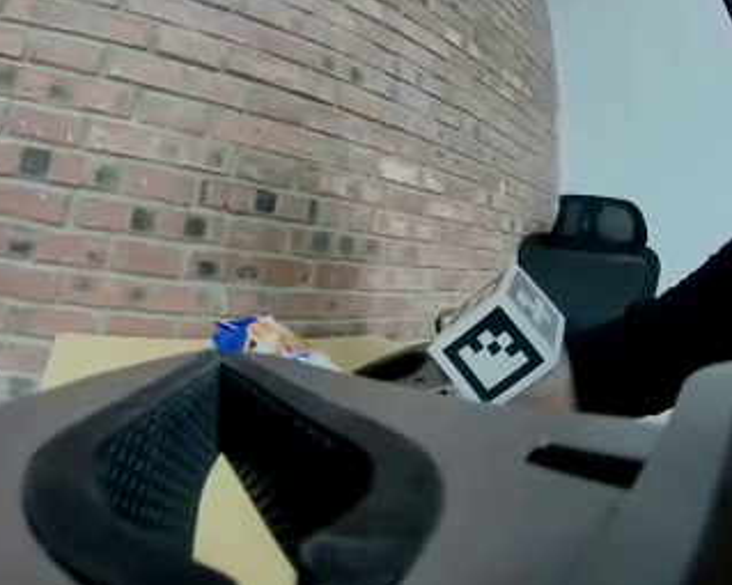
Operator: Estimate the distance between the camera and the point at <260, 292>. (in centimetres)
Robot: Roughly 60.2 centimeters from the viewpoint.
Operator: Which is the more faraway one, the point at <37, 207> or the point at <127, 391>?
Robot: The point at <37, 207> is the farther one.
Operator: Is the point at <499, 290> located more distant from the camera compared to the point at <12, 427>? (yes/no)
Robot: Yes.
Operator: Please tell me the depth of the point at <111, 336> as seen from the camera. (in centimetres)
Robot: 44.1 centimeters.
Operator: What depth does the camera see the point at <152, 230> at, in centimetres?
Robot: Roughly 44.3 centimeters from the viewpoint.
Operator: what is distance between the point at <499, 290> and the point at <260, 292>
(in centimetres)
Robot: I get 43.7 centimeters.
